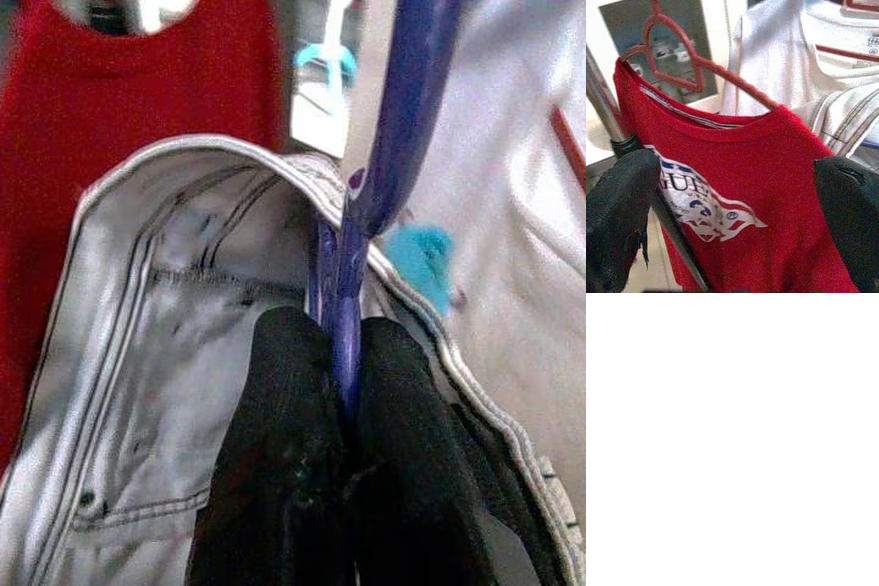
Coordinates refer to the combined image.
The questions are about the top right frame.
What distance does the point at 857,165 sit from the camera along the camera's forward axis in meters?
0.08

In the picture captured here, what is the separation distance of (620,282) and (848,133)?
0.672 feet

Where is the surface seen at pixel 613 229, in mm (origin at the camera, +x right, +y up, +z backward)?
(-31, -22, -63)

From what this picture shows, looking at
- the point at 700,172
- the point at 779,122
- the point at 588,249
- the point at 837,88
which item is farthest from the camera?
the point at 837,88

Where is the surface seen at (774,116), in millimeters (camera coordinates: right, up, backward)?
(31, 22, -188)

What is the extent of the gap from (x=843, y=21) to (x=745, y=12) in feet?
0.50

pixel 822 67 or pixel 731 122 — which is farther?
pixel 822 67

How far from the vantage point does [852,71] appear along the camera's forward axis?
0.36 meters

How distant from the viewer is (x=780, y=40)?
38.3 centimetres

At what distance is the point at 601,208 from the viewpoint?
61 mm

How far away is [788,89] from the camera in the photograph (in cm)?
41.8

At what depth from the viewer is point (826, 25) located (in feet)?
1.14

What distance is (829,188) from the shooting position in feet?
0.29

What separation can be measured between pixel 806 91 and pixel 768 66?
0.07 m

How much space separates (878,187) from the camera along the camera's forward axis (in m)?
0.07

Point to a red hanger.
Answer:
(684,55)

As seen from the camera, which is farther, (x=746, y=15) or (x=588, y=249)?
(x=746, y=15)
